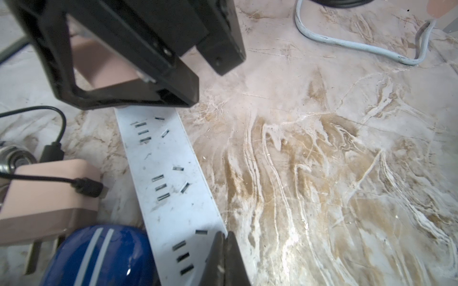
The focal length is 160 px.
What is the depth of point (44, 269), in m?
0.102
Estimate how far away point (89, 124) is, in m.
0.143
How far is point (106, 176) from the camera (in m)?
0.128
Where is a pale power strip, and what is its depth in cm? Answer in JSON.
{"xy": [168, 185], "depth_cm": 10.8}
